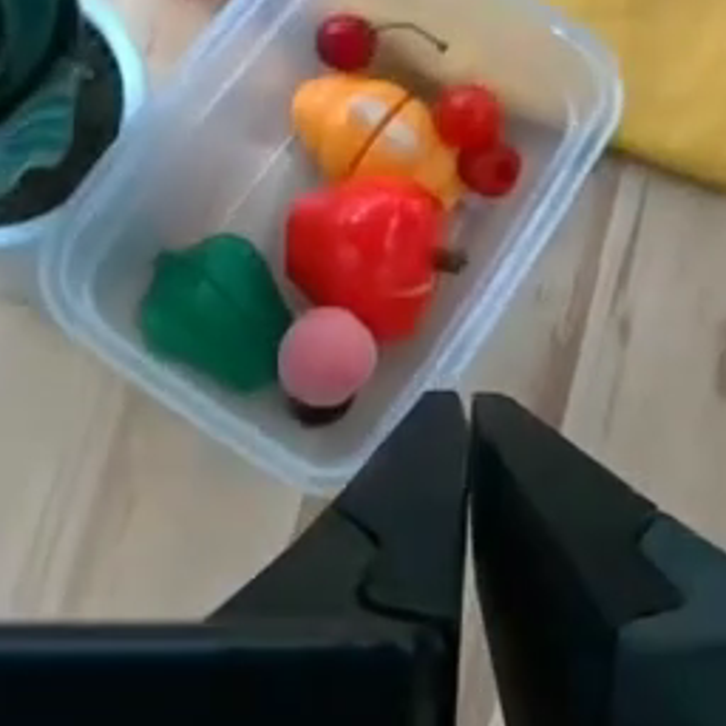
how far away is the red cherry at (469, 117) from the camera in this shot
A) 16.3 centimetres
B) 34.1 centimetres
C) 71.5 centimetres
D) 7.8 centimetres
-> B) 34.1 centimetres
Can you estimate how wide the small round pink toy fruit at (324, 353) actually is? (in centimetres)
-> 3.1 centimetres
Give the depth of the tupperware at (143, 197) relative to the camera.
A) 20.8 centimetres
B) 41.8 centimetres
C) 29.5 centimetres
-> C) 29.5 centimetres
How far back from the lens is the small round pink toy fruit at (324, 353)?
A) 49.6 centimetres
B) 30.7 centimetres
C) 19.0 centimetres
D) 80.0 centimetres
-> B) 30.7 centimetres
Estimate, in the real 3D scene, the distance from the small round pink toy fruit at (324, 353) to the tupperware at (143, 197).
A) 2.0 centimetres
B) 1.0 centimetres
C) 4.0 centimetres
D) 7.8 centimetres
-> D) 7.8 centimetres
